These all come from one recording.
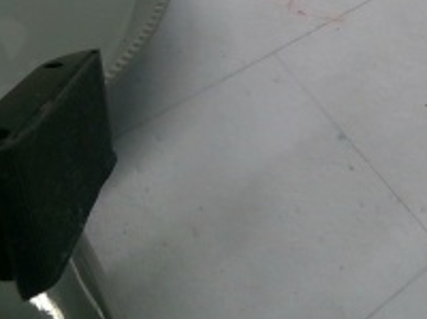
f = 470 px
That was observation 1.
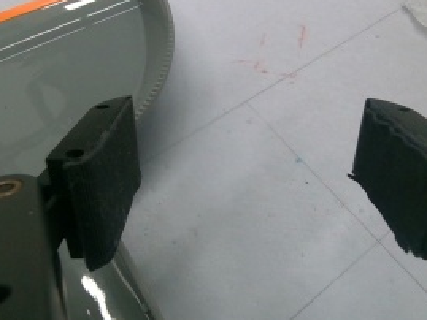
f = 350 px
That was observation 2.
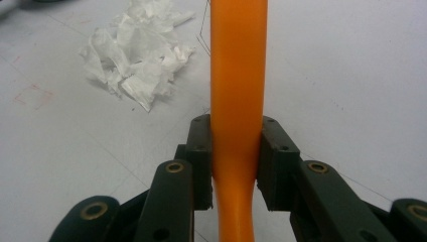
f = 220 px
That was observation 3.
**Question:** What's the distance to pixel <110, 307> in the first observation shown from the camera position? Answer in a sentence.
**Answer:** The camera sees pixel <110, 307> in the first observation shown at a depth of 10.7 cm.

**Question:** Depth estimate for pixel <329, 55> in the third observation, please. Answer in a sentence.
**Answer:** Pixel <329, 55> in the third observation appears at a camera distance of 22.0 cm.

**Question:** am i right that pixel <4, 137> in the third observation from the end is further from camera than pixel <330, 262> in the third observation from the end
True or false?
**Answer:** False

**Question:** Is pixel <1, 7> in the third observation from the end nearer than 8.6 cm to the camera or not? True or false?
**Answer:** False

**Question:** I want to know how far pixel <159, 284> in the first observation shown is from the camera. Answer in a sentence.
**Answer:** Along the camera's viewing axis, pixel <159, 284> in the first observation shown is 14.3 cm out.

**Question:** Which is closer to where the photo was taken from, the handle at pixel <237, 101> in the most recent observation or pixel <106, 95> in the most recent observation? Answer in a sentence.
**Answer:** In the depth comparison of the handle at pixel <237, 101> in the most recent observation and pixel <106, 95> in the most recent observation, the closer one is the handle at pixel <237, 101> in the most recent observation.

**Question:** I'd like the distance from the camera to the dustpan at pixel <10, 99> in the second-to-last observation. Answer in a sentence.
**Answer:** The depth of the dustpan at pixel <10, 99> in the second-to-last observation is 18.6 cm.

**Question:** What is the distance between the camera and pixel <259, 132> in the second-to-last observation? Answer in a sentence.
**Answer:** From where the picture was taken, pixel <259, 132> in the second-to-last observation is about 17.4 cm away.

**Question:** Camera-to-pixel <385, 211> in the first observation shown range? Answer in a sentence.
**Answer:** Measured from the camera, pixel <385, 211> in the first observation shown is 14.9 cm away.

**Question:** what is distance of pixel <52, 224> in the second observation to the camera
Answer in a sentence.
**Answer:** Seen from the camera, pixel <52, 224> in the second observation lies at a depth of 7.7 cm.

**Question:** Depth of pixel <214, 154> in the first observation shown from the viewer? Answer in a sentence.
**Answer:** The camera is separated from pixel <214, 154> in the first observation shown by 15.9 cm.

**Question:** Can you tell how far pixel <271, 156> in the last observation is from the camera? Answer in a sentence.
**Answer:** Seen from the camera, pixel <271, 156> in the last observation lies at a depth of 7.7 cm.

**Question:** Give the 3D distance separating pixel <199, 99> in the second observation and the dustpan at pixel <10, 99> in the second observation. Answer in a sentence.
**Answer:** Going straight from pixel <199, 99> in the second observation to the dustpan at pixel <10, 99> in the second observation covers 10.0 cm.

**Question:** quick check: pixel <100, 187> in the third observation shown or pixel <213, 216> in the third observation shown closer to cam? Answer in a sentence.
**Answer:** Weighing pixel <100, 187> in the third observation shown against pixel <213, 216> in the third observation shown for camera distance, the nearer is pixel <213, 216> in the third observation shown.

